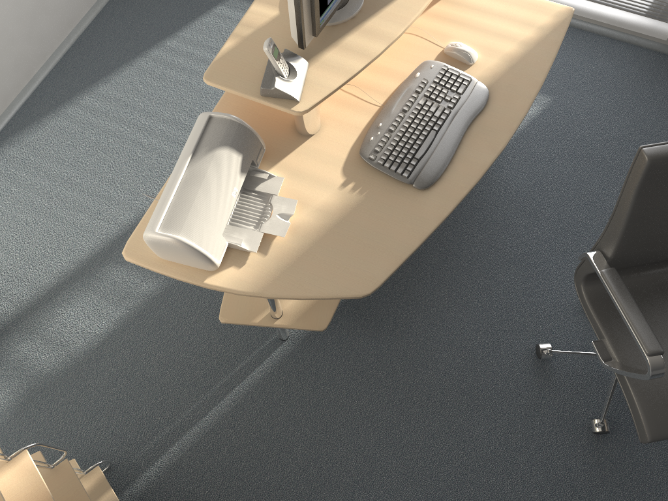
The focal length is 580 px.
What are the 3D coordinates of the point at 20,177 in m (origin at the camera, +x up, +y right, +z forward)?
(0.33, -1.43, 2.65)

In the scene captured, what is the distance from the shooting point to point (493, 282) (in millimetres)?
2391

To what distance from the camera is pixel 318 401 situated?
7.21ft

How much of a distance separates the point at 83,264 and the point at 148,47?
3.99 ft

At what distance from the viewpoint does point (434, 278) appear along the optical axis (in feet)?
7.89

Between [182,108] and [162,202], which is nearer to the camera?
[162,202]

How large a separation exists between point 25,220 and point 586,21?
9.43ft

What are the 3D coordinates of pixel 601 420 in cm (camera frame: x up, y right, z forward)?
(-61, 96, 208)

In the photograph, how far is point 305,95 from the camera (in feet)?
5.57

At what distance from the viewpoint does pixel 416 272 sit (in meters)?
2.42

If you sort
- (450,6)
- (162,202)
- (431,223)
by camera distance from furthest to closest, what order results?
1. (450,6)
2. (431,223)
3. (162,202)

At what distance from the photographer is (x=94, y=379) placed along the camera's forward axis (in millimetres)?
2249

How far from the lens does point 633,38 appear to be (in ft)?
9.55

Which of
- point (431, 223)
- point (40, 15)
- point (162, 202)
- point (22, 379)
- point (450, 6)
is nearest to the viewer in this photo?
point (162, 202)

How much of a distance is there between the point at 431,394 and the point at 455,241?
0.67 metres

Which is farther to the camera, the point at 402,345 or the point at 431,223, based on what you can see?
the point at 402,345

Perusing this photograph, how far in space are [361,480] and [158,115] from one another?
6.19 ft

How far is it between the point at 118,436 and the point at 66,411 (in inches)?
9.1

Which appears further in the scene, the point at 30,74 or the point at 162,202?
the point at 30,74

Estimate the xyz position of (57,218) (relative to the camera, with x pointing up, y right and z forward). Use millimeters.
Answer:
(140, -1222, 2553)

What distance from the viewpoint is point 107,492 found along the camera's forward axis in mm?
1950

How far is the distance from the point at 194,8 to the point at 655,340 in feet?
8.87

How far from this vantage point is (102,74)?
2901 millimetres
